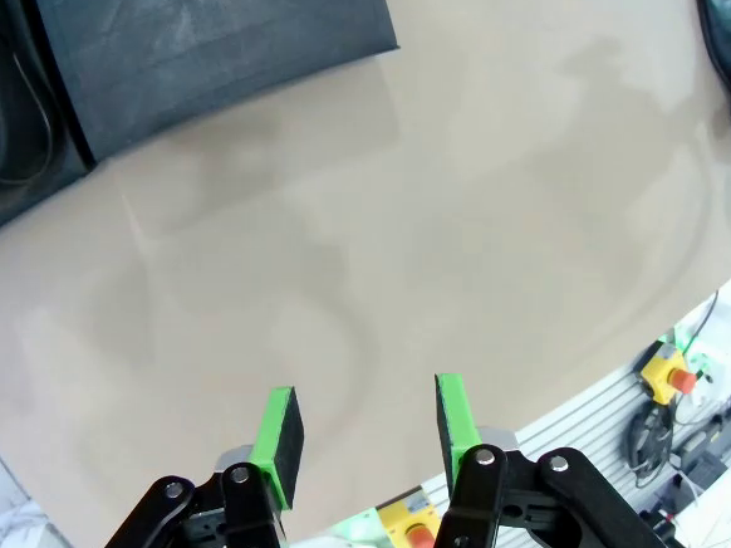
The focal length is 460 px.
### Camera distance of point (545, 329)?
43.4 centimeters

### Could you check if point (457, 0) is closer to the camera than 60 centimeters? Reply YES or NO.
YES

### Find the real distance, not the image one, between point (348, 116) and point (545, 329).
28.1 centimeters

